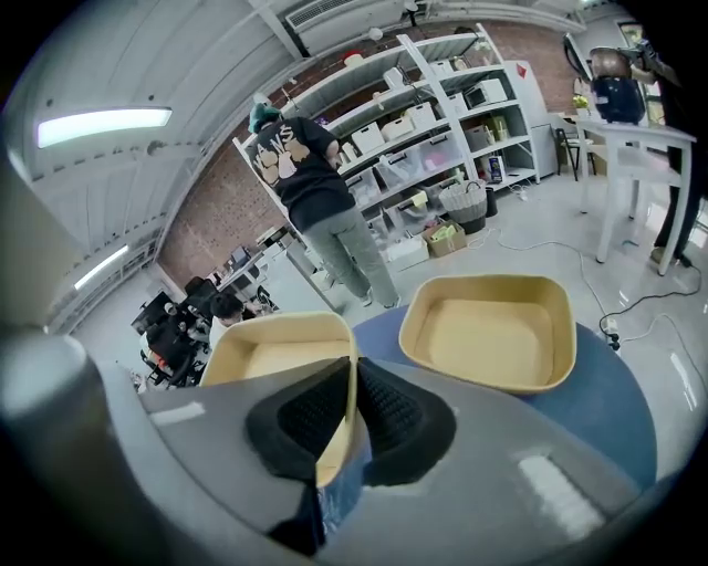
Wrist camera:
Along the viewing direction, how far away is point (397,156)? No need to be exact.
Somewhere near 123 centimetres.
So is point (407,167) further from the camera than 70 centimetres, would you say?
Yes
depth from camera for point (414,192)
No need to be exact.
Approximately 162 centimetres.
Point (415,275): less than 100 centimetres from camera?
No
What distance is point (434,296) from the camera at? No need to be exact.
Close to 22 centimetres.
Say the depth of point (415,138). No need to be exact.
Around 148 centimetres.
